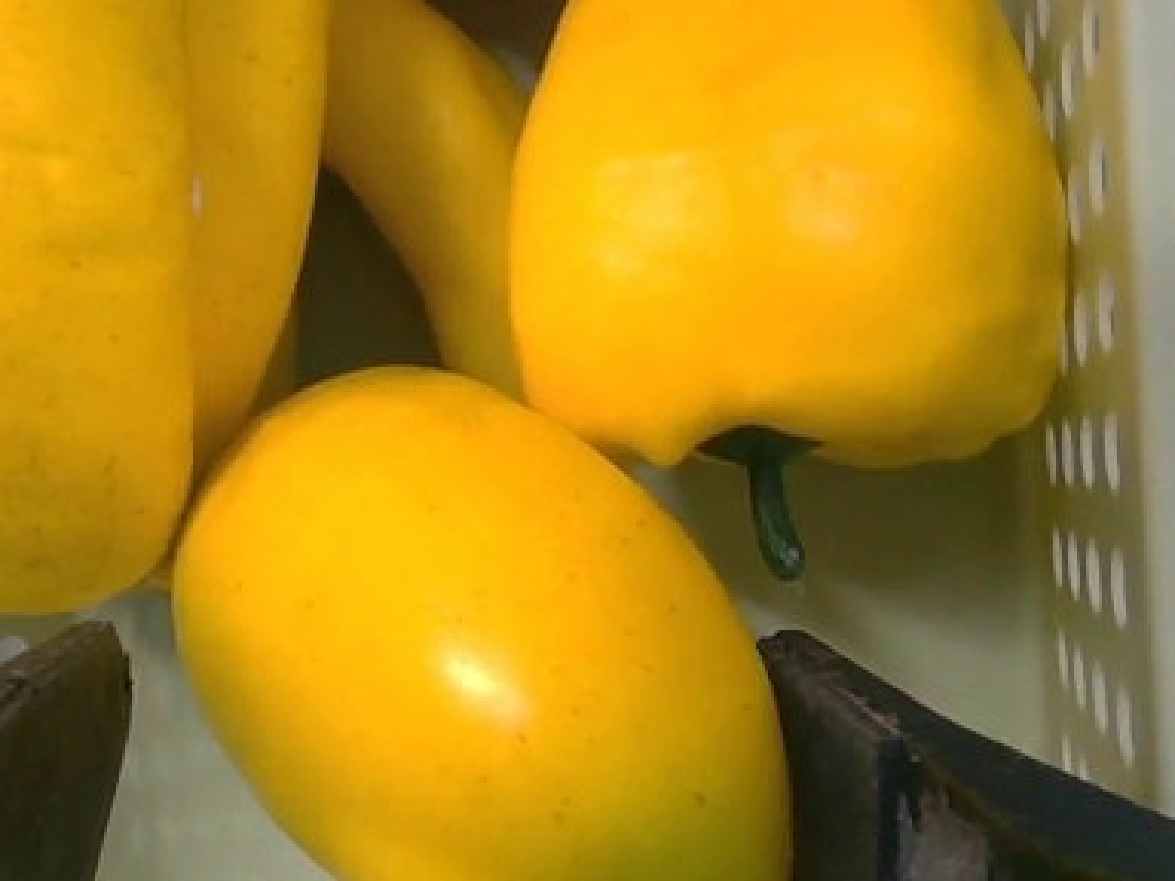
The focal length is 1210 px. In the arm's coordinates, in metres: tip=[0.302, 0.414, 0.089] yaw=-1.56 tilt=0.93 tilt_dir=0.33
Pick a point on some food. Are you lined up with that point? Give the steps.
Food: at (445, 619)
Where the gripper would land if lowered straight down: (459, 641)
Gap right in the picture ≈ 0.010 m
Gap up in the picture ≈ 0.006 m
Picture right, in the arm's axes = (cos(yaw), sin(yaw)) = (cos(-1.56), sin(-1.56)) = (0.011, -1.000)
Picture up, in the arm's axes = (-sin(yaw), cos(yaw)) = (1.000, 0.011)
Move = gap right * picture right + gap up * picture up = 0.010 * (0.011, -1.000) + 0.006 * (1.000, 0.011) = (0.006, -0.010) m
Target = tip + move = (0.302, 0.414) + (0.006, -0.010) = (0.308, 0.404) m
Length of the move = sqrt(0.006^2 + (-0.010)^2) = 0.012 m
Lined up (within 0.02 m)? 0.012 < 0.02, so yes
